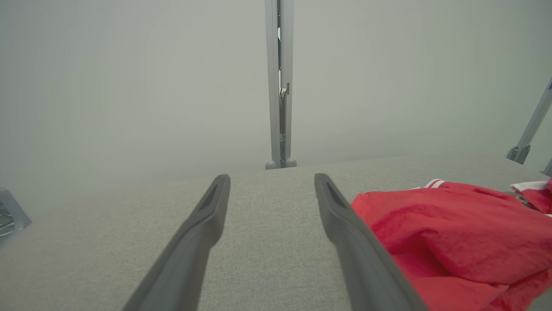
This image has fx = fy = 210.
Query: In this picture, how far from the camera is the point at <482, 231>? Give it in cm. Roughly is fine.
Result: 20
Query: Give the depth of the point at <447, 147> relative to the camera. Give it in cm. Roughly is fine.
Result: 82
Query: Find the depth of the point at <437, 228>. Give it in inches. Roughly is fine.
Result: 8
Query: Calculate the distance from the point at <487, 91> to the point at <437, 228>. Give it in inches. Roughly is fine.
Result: 33
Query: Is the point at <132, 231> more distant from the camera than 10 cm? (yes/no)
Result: Yes
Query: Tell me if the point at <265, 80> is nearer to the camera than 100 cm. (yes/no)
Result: Yes
